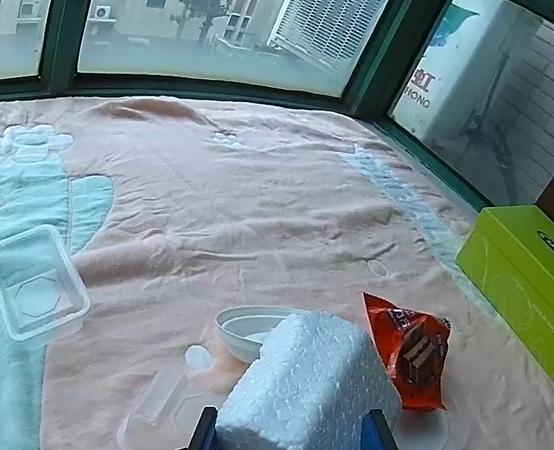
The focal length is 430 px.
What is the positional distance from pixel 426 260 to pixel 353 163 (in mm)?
231

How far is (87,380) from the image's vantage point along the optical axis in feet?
0.766

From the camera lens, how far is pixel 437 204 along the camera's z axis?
65.3cm

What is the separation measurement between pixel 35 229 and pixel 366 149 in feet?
1.895

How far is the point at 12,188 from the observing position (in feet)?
1.174

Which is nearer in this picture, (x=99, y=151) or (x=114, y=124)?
(x=99, y=151)

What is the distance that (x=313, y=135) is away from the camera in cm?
70.1

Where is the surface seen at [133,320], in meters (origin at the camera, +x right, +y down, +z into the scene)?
(-0.101, 0.064, 0.286)

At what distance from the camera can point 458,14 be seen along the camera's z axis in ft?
3.145

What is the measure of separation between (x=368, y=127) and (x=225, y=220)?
0.573 m

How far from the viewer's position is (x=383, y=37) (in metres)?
0.823

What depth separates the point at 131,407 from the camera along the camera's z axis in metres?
0.230

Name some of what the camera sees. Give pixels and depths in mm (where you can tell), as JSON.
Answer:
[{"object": "clear rectangular tray", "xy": [37, 286]}, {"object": "white styrofoam block", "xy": [312, 418], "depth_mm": 109}]

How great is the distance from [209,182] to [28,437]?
33.0cm

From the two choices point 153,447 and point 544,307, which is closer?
point 153,447

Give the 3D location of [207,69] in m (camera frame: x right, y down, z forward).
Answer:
(-0.122, -0.279, 0.717)

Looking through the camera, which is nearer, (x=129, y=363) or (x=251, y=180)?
(x=129, y=363)

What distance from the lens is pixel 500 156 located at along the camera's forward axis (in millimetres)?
1212
